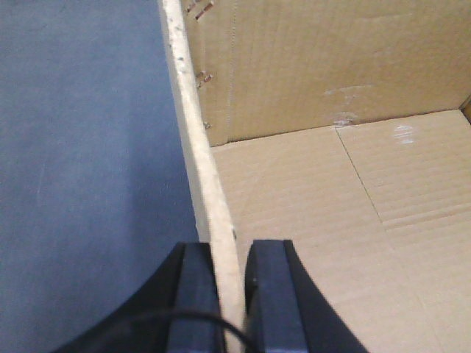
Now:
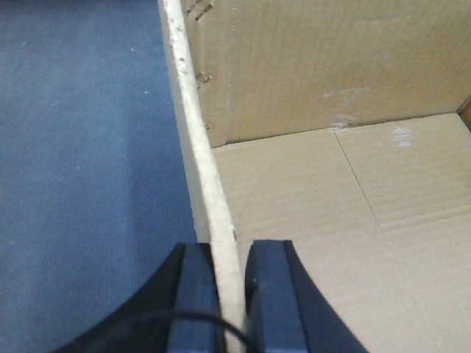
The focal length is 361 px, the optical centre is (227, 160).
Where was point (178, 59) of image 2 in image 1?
[177, 59]
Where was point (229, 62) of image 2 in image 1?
[230, 60]
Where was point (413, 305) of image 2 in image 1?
[416, 303]
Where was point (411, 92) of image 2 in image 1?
[413, 89]
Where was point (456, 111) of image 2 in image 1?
[459, 107]
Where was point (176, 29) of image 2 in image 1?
[176, 28]
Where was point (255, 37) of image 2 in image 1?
[255, 35]
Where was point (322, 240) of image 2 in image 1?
[324, 238]
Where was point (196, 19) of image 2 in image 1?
[196, 18]
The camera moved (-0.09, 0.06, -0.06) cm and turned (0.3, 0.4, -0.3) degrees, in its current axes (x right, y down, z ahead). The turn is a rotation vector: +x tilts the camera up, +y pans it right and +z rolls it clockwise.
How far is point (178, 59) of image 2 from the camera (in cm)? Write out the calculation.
Match in image 1: (177, 59)
Lens distortion: small
With the camera's turn undone = (177, 59) rotated by (-0.3, -0.4, 0.3) degrees = (175, 61)
Shift in x = 175 - 178 = -3 px, too small to triangulate
Estimated depth ≈ 12.4 cm
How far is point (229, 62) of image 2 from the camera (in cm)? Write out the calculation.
Match in image 1: (230, 60)
Lens distortion: small
With the camera's turn undone = (230, 60) rotated by (-0.3, -0.4, 0.3) degrees = (228, 62)
Shift in x = 228 - 229 = -1 px, too small to triangulate
Estimated depth ≈ 27.0 cm
